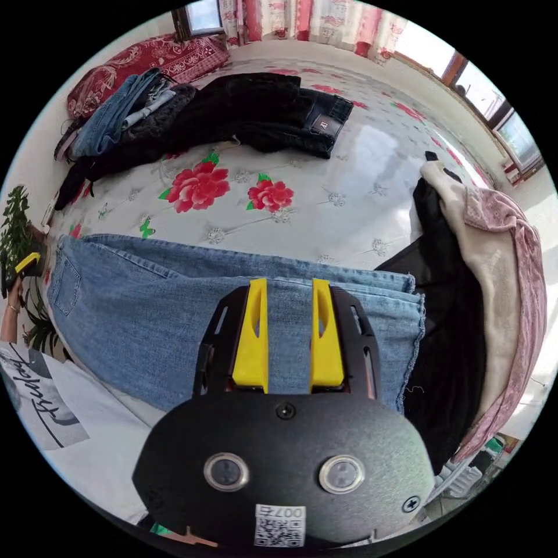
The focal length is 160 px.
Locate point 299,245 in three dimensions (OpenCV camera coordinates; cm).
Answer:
(3.0, -6.3, 25.4)

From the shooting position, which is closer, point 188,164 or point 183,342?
point 183,342

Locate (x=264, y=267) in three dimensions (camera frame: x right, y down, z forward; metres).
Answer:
(-0.024, -0.026, 0.231)

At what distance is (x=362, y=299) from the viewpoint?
210 millimetres

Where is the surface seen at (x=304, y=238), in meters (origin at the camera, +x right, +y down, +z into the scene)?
(0.039, -0.076, 0.256)

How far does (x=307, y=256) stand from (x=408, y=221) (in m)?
0.251

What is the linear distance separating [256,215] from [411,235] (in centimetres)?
31.5

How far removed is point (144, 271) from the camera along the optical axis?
0.235 meters

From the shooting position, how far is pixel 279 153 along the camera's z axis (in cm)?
28.6

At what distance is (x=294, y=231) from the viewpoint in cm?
25.8

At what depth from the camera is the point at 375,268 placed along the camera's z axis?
251 millimetres

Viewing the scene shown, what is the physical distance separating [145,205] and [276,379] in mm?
430

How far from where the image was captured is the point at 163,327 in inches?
8.18

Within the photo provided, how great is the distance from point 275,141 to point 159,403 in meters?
0.525

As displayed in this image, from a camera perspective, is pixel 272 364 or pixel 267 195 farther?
pixel 267 195

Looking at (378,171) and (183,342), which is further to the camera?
(378,171)

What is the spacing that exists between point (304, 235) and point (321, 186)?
11.4cm

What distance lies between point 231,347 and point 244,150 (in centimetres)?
39.5

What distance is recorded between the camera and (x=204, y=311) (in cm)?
21.2

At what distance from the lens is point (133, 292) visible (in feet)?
0.701

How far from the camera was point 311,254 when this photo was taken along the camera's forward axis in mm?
252
